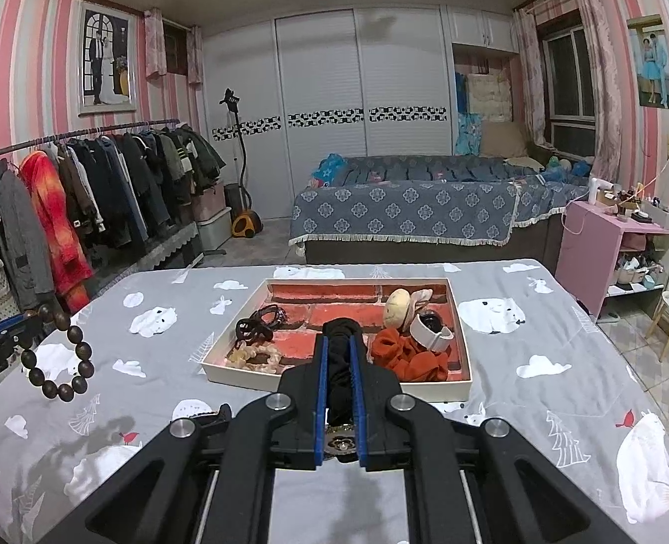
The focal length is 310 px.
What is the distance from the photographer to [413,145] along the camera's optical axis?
325.5 centimetres

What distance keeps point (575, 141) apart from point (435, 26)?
6.523 feet

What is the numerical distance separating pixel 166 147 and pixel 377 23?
2645mm

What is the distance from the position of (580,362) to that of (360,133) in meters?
3.417

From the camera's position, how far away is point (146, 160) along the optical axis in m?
1.714

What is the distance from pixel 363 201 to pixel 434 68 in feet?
8.123

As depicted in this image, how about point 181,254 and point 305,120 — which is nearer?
point 181,254

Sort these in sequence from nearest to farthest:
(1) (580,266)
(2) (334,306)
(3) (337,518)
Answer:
1. (3) (337,518)
2. (2) (334,306)
3. (1) (580,266)

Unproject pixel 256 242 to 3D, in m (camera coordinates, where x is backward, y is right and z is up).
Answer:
(-3.095, -0.805, 0.302)

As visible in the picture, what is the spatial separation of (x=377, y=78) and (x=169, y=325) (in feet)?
11.238

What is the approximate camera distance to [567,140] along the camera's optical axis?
2.304 metres

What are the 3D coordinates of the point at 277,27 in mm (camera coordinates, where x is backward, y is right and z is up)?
(-2710, -665, 2861)

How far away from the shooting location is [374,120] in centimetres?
317.5

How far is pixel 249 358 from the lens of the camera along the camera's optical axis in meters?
0.376

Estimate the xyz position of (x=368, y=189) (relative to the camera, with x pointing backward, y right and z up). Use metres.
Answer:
(-1.574, 0.181, 0.432)

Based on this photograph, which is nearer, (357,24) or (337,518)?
(337,518)

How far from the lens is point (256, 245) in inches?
119.19

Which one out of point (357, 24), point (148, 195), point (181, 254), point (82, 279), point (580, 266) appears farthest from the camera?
point (357, 24)

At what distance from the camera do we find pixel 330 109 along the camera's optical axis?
3.165 m

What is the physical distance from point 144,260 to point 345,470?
2147mm

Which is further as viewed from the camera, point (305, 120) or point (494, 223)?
point (305, 120)

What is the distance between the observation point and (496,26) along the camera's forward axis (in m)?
2.363

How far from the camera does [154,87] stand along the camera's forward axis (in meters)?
2.269
